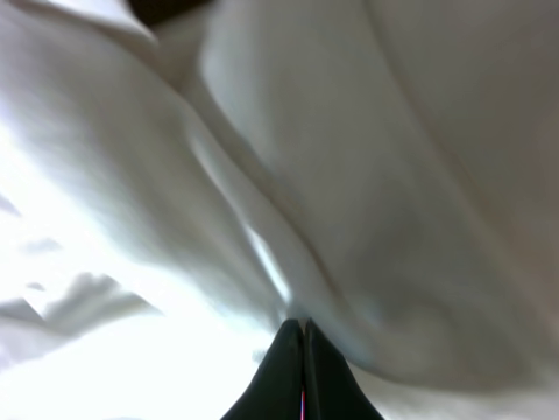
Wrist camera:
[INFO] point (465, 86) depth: 8.1 centimetres
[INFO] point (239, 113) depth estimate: 9.9 centimetres
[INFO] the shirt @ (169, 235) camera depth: 12.1 centimetres
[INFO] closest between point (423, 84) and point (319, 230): Point (423, 84)
